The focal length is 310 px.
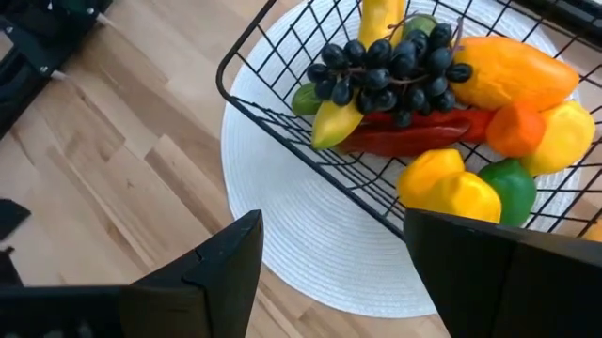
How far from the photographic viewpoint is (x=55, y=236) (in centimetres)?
41.5

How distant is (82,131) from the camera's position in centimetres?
43.0

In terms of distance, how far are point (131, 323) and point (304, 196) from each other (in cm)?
30.1

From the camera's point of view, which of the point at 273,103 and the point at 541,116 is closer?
the point at 541,116

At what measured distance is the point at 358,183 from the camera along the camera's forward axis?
32.3 cm

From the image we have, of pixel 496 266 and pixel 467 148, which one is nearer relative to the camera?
pixel 496 266

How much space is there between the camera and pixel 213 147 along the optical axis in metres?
0.375

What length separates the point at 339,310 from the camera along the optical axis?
12.31 inches

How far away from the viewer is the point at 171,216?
375 mm

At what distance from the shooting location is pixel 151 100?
40.8 centimetres

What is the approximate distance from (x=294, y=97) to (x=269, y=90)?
0.062 meters

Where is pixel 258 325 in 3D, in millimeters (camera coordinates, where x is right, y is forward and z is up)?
(-52, 330, -169)

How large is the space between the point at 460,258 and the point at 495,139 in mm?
221

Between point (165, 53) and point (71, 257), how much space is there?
0.305m

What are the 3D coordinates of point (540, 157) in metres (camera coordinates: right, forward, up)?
(0.193, 0.248, 0.011)

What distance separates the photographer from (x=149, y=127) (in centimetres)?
40.3

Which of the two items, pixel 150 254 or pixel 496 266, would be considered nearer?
pixel 496 266

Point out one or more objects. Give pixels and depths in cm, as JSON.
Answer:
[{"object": "mango", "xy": [513, 69], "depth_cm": 25.0}]
